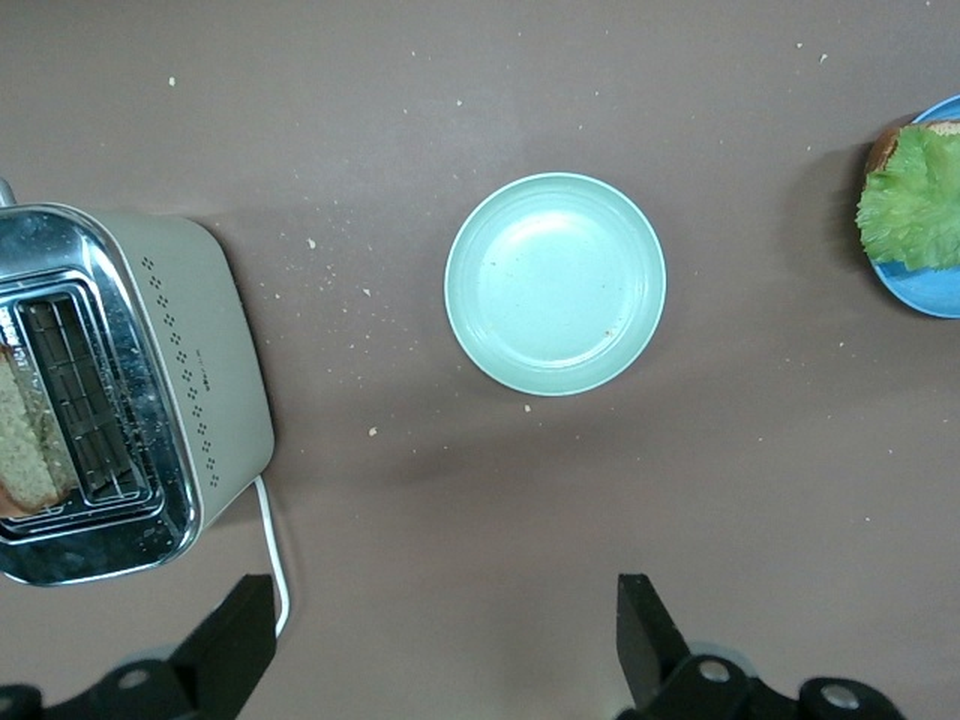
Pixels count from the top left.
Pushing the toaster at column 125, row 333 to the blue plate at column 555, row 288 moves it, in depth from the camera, farther
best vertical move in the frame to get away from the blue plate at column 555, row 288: down
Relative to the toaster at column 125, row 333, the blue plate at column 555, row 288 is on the right in the image.
